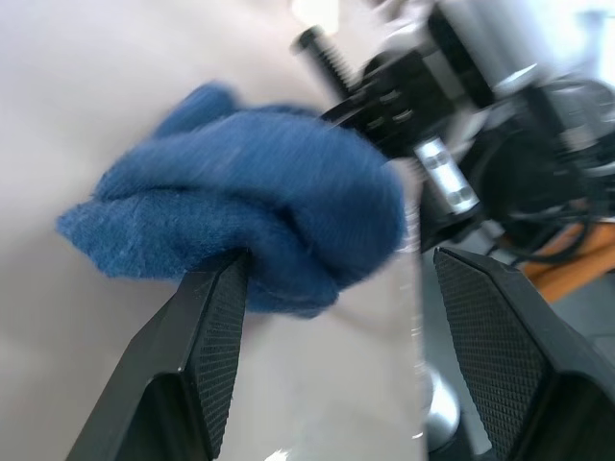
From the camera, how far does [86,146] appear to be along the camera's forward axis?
13.9 cm

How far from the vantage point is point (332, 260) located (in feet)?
0.352

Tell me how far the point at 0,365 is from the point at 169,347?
0.064 metres

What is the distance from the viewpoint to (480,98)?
0.160 m

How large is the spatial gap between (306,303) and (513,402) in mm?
62

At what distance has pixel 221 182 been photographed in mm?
96

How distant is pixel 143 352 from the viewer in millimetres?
62

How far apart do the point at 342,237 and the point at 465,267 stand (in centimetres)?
3.2

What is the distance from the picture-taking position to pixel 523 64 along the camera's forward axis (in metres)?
0.147

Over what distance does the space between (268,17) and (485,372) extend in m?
0.310

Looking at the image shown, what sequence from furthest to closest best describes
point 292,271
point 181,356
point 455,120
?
1. point 455,120
2. point 292,271
3. point 181,356

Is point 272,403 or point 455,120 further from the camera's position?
point 455,120

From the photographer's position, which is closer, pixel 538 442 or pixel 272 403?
pixel 538 442

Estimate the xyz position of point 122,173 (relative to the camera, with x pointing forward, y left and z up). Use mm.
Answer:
(107, 53, 17)

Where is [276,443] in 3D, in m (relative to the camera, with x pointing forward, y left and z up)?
(0.126, 0.011, -0.071)

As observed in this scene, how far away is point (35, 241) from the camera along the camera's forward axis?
109mm

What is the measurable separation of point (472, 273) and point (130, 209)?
0.283 feet

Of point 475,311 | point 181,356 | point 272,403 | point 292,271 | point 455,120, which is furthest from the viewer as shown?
point 455,120

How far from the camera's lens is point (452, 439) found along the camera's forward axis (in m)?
0.313

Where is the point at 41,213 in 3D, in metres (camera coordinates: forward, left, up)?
(0.114, 0.081, 0.006)

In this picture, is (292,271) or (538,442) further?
(292,271)

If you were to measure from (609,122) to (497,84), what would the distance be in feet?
0.338

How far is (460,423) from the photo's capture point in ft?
1.075
